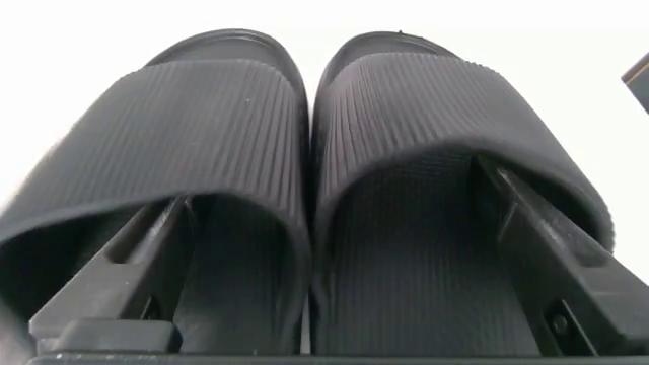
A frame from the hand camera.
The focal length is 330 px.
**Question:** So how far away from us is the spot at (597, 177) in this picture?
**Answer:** Approximately 20.0 centimetres

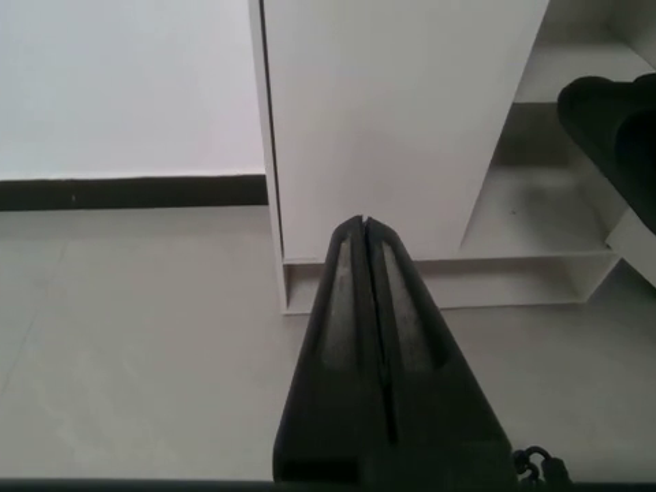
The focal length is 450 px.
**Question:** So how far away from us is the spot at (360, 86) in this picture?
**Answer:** Approximately 37.9 centimetres

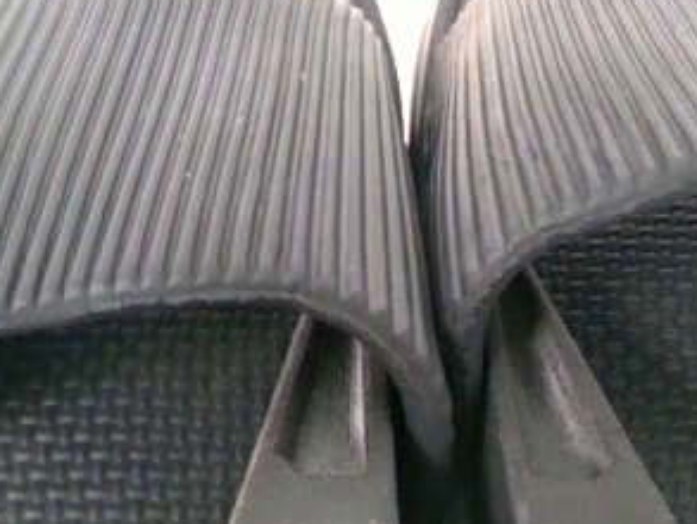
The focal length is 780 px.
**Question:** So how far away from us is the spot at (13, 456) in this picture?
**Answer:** Approximately 9.9 centimetres

